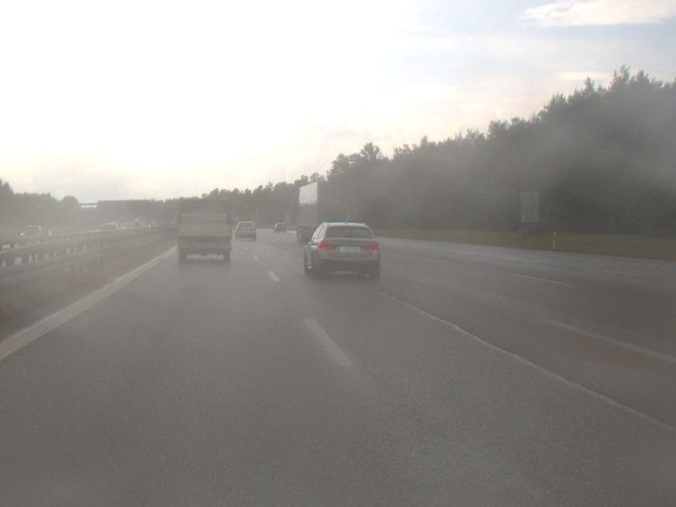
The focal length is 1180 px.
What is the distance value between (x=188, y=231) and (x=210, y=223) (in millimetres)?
2205

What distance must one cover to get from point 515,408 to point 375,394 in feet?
4.06

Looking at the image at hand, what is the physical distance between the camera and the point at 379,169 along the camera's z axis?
75498mm

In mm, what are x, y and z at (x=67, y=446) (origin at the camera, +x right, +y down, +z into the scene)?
(-1795, 1224, 7754)

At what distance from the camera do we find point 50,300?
842 inches

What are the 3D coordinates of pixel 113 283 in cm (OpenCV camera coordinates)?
(-524, 68, 2732)

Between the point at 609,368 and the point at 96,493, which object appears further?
the point at 609,368

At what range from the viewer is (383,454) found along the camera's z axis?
791 cm

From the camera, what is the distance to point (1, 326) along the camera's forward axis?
1626 cm

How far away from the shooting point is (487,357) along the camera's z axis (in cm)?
1333

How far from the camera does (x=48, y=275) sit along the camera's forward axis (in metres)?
26.3

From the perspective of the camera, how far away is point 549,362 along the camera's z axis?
1345 cm

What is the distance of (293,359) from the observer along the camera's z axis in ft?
43.7

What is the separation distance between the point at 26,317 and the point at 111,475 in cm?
1145

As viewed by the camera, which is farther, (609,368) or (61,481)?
(609,368)

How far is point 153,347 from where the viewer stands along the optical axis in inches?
554

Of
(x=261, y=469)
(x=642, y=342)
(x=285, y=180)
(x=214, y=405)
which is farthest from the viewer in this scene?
(x=285, y=180)

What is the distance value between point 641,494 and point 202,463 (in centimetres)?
258

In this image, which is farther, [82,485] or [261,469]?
[261,469]

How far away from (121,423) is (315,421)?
4.71 feet

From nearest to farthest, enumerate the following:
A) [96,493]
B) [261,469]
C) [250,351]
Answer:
1. [96,493]
2. [261,469]
3. [250,351]

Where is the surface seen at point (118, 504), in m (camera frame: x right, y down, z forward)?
(-1.14, 1.24, 6.09)

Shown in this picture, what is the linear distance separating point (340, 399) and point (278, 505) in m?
3.81
